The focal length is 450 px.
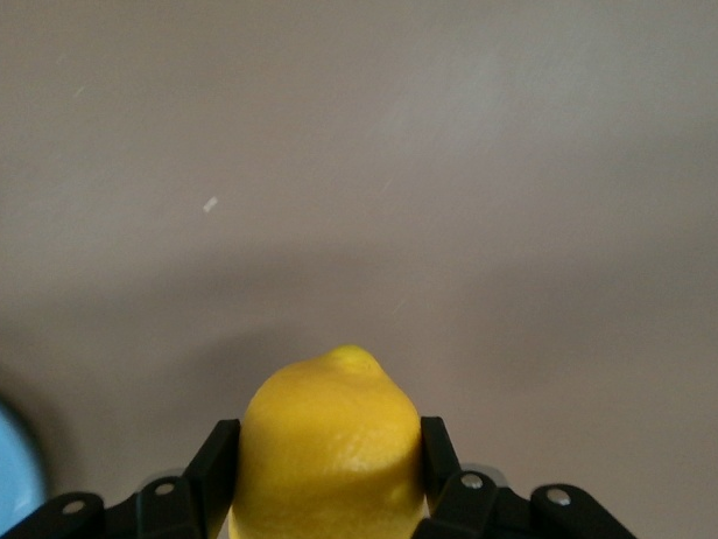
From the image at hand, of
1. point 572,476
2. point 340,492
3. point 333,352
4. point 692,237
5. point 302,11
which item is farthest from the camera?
point 572,476

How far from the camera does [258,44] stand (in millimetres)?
284

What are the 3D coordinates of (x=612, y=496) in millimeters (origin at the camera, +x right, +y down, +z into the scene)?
(193, 173, 339)

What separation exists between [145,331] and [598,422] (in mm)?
335

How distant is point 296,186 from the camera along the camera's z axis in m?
0.30

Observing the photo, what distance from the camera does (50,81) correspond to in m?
0.29

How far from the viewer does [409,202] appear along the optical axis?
0.990 feet

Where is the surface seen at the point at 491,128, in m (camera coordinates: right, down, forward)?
(0.086, -0.092, 0.293)

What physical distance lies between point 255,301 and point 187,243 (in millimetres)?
61

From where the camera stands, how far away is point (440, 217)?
11.94 inches

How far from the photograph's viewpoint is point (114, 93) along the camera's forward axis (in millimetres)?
289

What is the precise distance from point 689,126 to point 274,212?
0.28 m

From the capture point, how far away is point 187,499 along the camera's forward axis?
10.7 centimetres

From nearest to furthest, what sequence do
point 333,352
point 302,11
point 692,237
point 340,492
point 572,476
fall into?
point 340,492 → point 333,352 → point 302,11 → point 692,237 → point 572,476

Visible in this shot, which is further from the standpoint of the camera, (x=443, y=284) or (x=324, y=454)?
(x=443, y=284)

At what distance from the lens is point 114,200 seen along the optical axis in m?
0.30

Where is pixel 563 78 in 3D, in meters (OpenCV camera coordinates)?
(0.131, -0.122, 0.288)

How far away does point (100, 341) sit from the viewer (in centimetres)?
31.8

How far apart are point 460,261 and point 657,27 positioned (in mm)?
191

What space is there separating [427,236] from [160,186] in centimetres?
18.1

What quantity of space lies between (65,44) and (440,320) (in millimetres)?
302

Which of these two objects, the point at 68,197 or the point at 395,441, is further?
the point at 68,197

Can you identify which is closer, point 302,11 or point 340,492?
point 340,492
